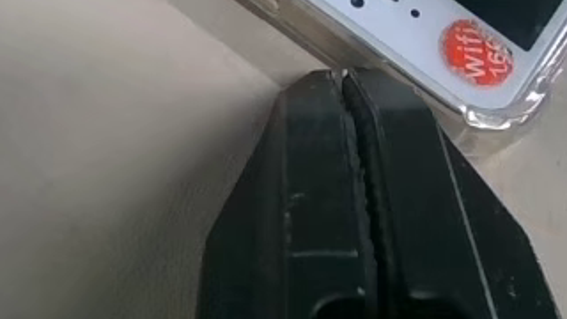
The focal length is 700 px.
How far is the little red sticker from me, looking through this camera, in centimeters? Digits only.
10.5

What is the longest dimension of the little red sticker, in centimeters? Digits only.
1.2

